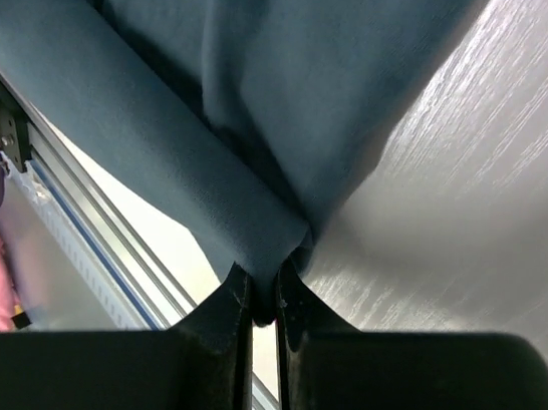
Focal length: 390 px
The t-shirt @ <252, 93> is located 6.1 centimeters from the end effector's fingertips.
